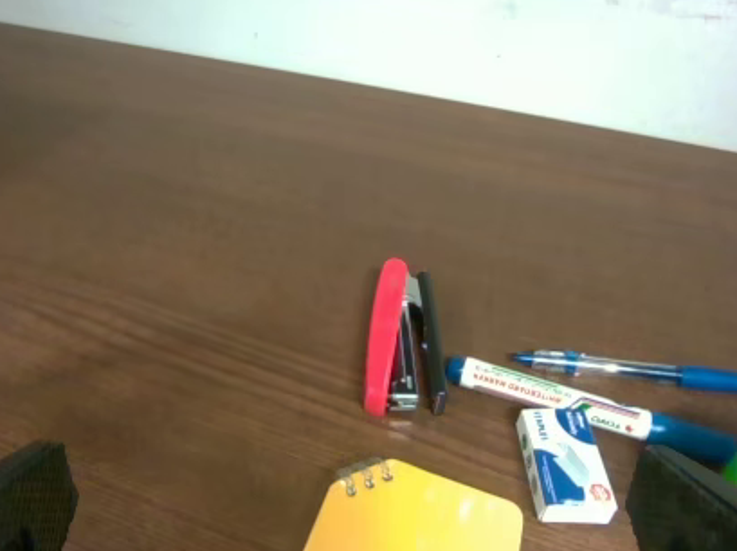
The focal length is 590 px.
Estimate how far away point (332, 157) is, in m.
0.501
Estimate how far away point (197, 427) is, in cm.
28.3
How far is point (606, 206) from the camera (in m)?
0.460
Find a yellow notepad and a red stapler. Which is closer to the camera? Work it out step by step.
Yellow notepad: pixel (411, 530), depth: about 23.4 cm
Red stapler: pixel (395, 339), depth: about 31.0 cm
Compare the depths: 23.4 < 31.0
Closer to the camera: yellow notepad
